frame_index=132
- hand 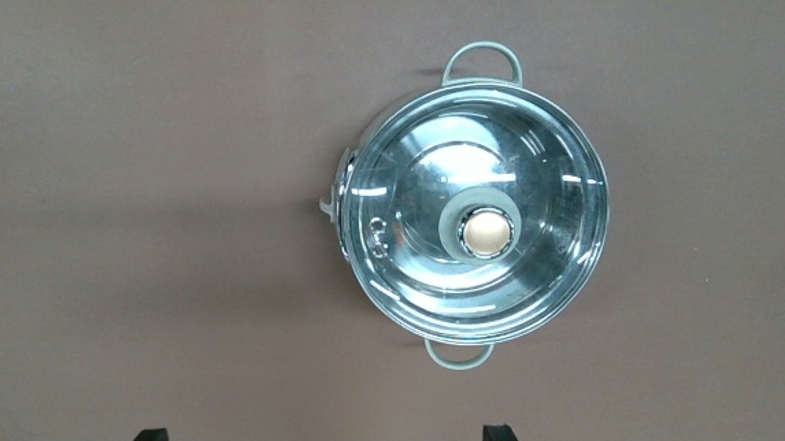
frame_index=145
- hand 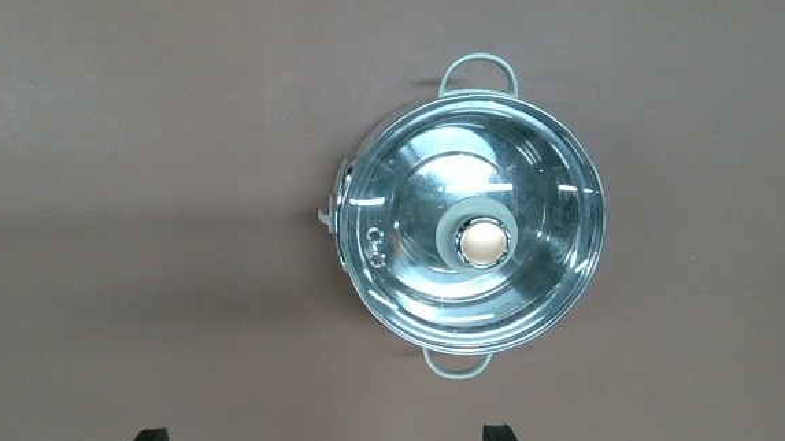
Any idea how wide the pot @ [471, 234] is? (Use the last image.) approx. 9.5 inches
